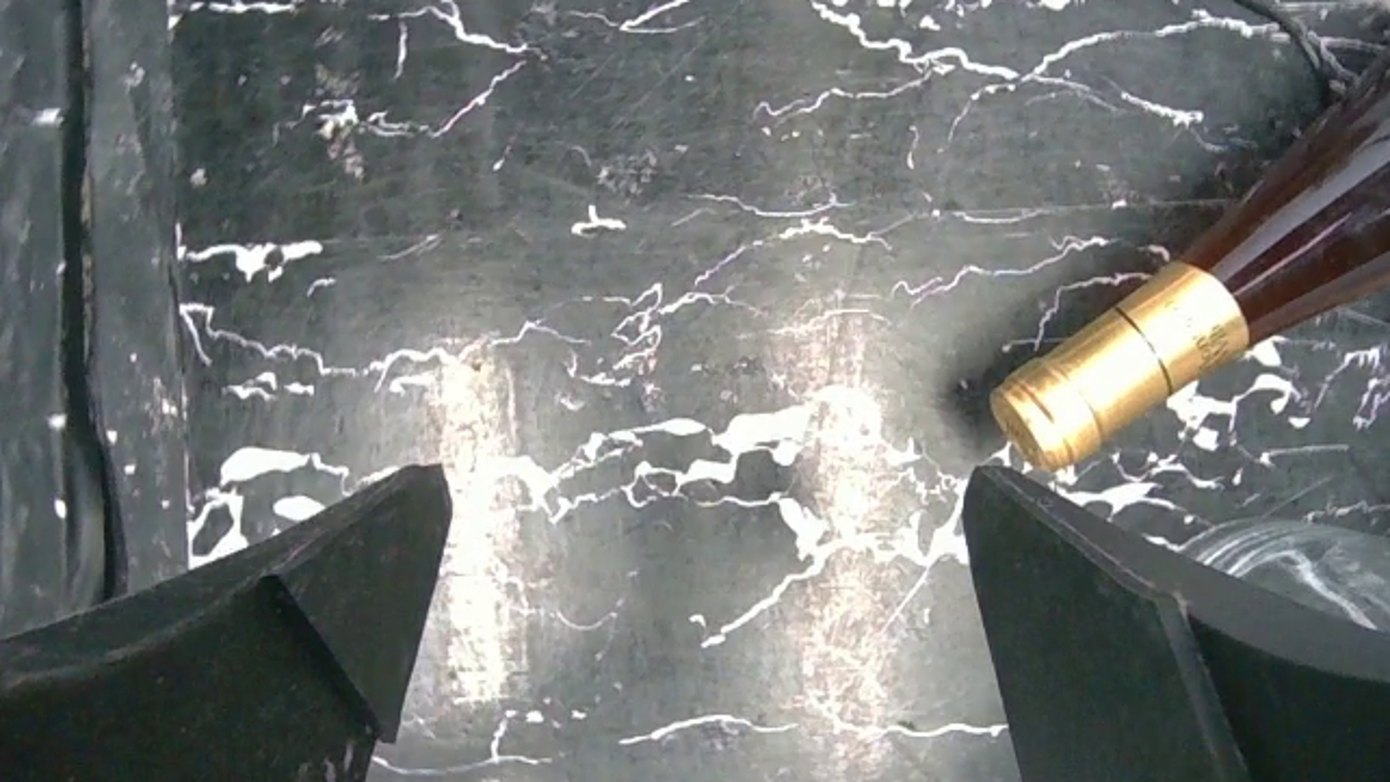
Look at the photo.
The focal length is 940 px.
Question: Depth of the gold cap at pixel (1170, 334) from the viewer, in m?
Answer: Approximately 0.241 m

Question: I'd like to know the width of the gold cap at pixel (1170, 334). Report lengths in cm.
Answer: Approximately 2.6 cm

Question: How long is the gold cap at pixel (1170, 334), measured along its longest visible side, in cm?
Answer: Approximately 6.7 cm

